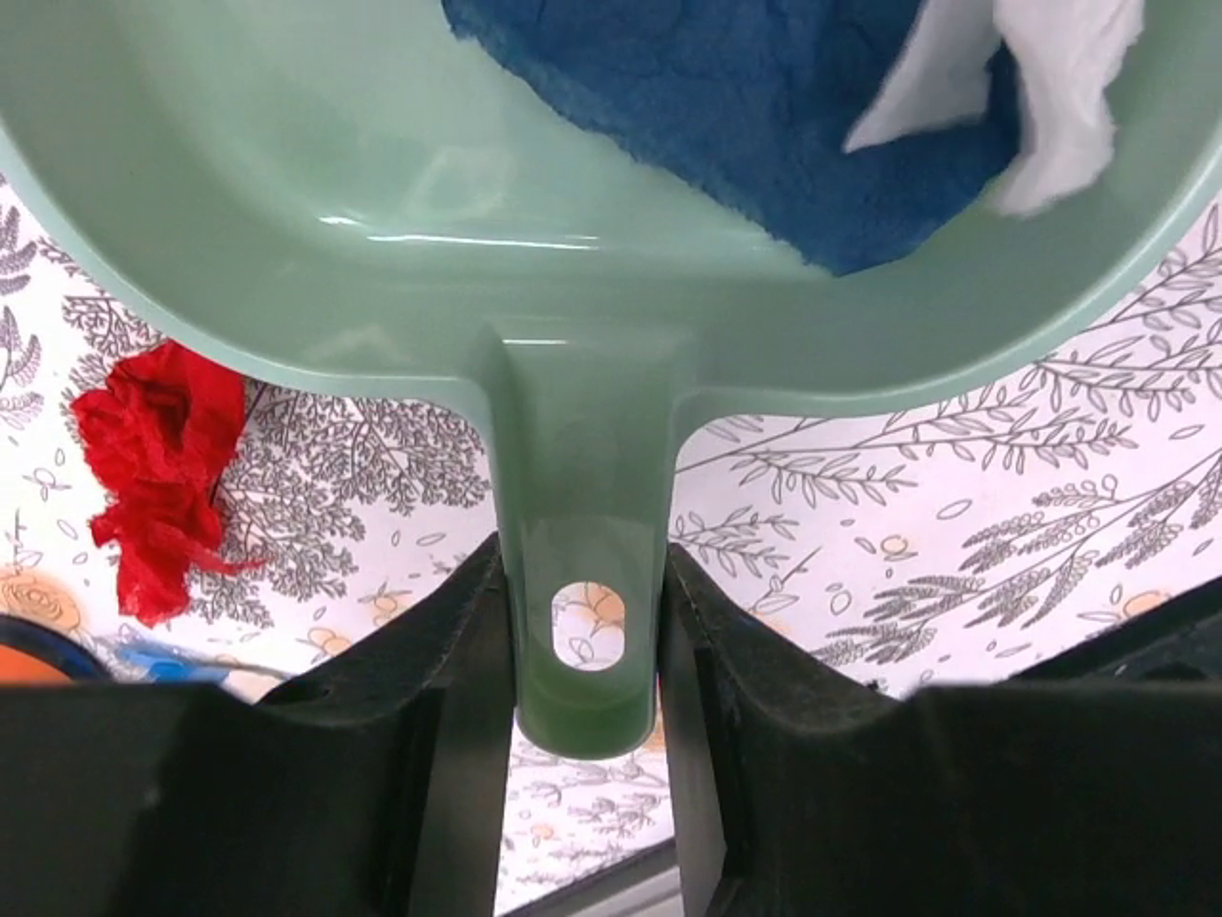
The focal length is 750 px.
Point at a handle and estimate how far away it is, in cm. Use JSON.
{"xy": [583, 392], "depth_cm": 10.6}
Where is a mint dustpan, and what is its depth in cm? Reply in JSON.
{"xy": [312, 186], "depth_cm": 11.9}
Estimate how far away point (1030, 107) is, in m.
0.099
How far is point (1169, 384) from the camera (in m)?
0.148
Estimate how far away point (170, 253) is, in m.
0.101
